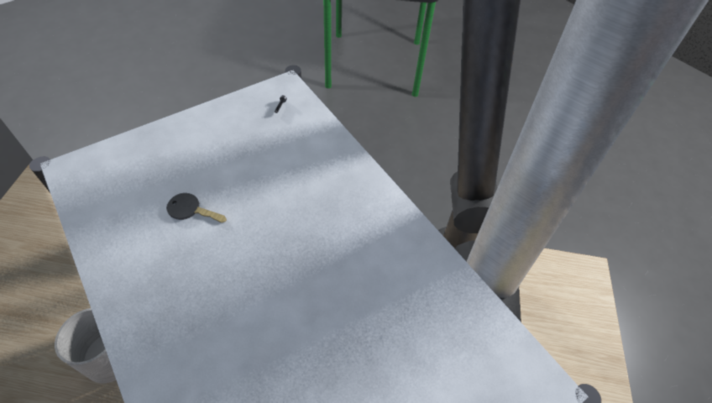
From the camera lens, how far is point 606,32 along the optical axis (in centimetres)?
26.5

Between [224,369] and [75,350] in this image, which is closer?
[224,369]

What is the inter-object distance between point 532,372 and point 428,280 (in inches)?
3.83

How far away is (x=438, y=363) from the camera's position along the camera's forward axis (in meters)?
0.326

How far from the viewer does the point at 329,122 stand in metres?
0.468

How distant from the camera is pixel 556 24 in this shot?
2366 mm

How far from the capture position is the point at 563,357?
67.2 cm

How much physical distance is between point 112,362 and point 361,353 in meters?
0.173

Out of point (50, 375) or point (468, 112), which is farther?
point (50, 375)

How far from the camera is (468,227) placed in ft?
2.064

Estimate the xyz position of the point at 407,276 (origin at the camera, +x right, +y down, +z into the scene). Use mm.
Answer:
(41, 60, 366)

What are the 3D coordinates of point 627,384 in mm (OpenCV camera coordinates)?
(386, 261, 652)

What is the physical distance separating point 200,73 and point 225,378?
1939mm

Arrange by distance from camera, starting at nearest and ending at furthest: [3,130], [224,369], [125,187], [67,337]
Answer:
[224,369] → [125,187] → [67,337] → [3,130]

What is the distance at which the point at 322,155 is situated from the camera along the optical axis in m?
0.440

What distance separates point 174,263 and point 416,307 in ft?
0.636

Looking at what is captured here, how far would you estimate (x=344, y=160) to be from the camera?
1.434 ft

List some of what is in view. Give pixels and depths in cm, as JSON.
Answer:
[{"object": "key", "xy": [190, 208], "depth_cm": 39.3}]
